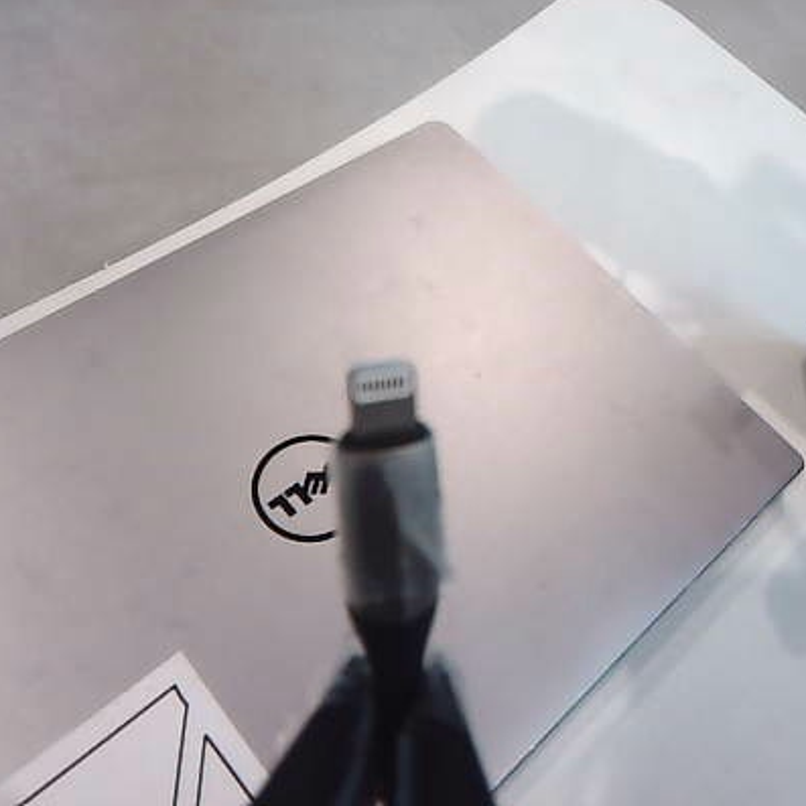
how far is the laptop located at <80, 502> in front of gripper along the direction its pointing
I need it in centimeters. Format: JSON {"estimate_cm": 17.4}
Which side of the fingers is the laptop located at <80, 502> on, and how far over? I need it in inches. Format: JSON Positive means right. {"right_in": -5.0}
